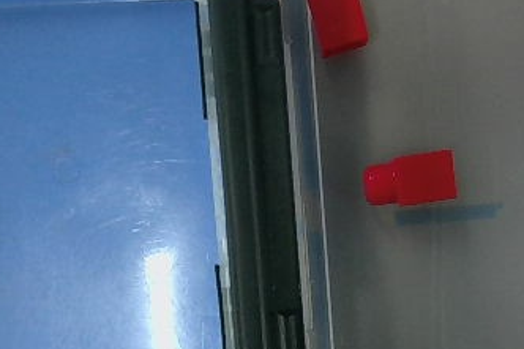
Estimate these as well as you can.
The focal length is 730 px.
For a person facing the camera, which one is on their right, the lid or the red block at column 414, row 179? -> The lid
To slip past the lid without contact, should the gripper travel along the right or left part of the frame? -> Right
